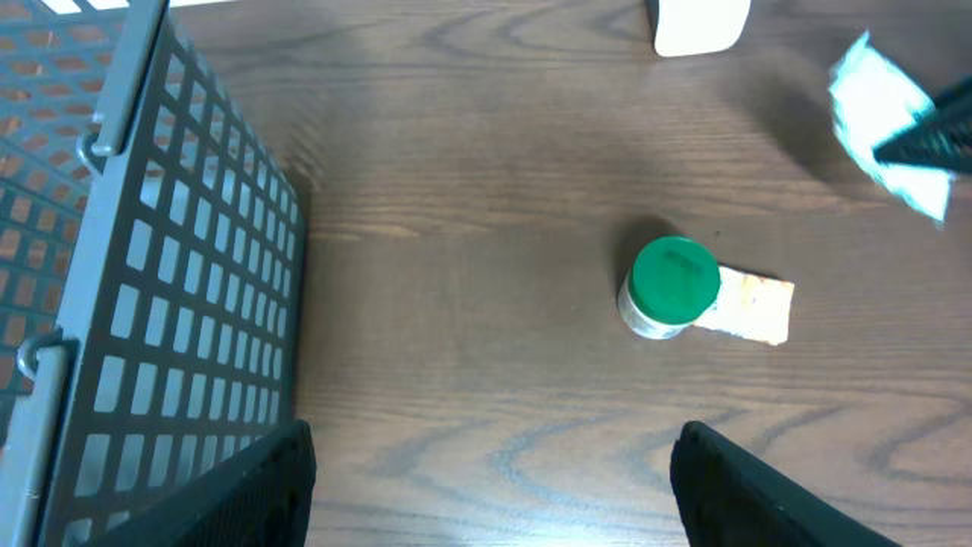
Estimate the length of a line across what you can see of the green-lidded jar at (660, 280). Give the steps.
Real span ~ 6.2 cm
Edges: (637, 257), (697, 317)
Span in pixels = sqrt((697 - 637)**2 + (317 - 257)**2) = 85 px
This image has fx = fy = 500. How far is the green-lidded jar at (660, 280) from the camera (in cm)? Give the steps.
Depth = focal length * real span / span in pixels = 500 * 6.2 / 85 = 36.5 cm
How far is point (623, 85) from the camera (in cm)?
52.8
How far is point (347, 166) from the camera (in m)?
0.530
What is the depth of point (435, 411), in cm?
44.2
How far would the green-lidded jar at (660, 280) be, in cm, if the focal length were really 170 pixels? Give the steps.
Depth = focal length * real span / span in pixels = 170 * 6.2 / 85 = 12.4 cm
